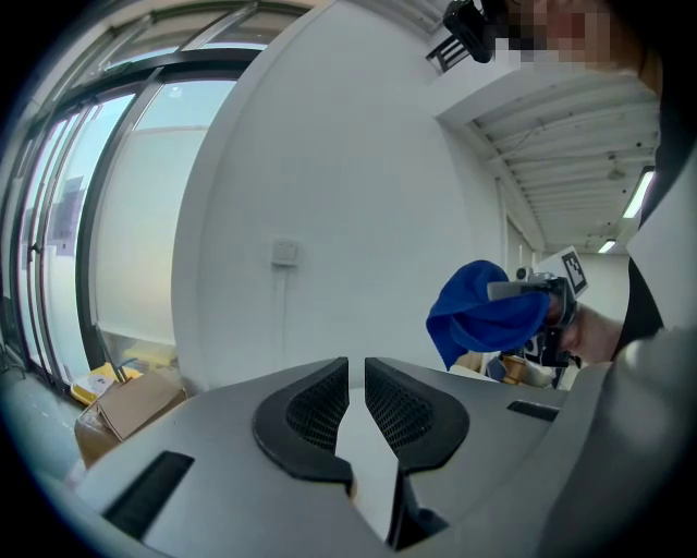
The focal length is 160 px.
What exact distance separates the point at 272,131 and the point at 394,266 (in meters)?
0.738

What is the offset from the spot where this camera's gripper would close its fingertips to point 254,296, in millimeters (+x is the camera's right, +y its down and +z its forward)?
(-326, 13, 377)

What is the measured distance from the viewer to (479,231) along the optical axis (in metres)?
1.057

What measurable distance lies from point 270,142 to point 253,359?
0.775m

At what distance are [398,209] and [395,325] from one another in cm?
53.1

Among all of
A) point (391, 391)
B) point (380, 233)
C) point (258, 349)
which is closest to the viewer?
point (391, 391)

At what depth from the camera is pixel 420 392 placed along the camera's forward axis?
62mm

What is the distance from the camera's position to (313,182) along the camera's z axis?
543 millimetres

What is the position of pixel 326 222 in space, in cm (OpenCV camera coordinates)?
(-9.4, -19.5, 57.5)

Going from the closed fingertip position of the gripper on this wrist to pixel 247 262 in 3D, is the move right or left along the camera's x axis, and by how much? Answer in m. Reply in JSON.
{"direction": "left", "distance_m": 0.340}

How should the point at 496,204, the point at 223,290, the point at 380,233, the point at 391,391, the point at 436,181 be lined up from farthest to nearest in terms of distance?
the point at 496,204
the point at 436,181
the point at 380,233
the point at 223,290
the point at 391,391

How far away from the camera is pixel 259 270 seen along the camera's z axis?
49.2 cm

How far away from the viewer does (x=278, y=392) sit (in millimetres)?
61

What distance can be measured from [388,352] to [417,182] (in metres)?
0.861

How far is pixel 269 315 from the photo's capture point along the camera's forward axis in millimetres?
510

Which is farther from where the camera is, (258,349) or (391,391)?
(258,349)

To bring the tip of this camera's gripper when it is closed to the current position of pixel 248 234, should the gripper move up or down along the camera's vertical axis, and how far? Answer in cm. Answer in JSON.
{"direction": "up", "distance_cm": 18.7}

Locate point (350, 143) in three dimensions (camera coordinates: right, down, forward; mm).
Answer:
(-8, -567, 587)

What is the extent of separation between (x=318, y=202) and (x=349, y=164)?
0.726ft

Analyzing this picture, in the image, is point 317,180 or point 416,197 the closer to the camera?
point 317,180

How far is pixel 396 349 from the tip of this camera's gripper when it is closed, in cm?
73.2

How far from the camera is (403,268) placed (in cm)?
73.2

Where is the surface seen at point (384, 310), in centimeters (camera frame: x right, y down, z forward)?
(14.3, 14.6, 70.1)

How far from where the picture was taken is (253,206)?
1.527 ft

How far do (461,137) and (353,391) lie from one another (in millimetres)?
1870

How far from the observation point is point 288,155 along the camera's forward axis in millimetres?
495
